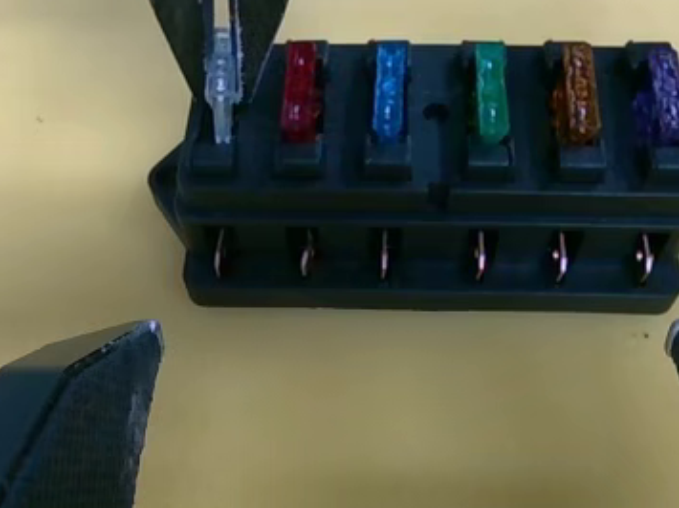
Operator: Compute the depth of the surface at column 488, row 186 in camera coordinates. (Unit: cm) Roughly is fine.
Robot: 13 centimetres
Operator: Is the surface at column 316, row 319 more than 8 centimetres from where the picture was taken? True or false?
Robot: true
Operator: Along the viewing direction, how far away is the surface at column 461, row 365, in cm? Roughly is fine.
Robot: 14 centimetres
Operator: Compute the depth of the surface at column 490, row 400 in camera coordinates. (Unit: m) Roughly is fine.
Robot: 0.14 metres
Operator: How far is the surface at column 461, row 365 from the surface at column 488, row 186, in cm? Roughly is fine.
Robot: 4 centimetres
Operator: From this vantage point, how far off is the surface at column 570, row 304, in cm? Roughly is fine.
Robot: 15 centimetres
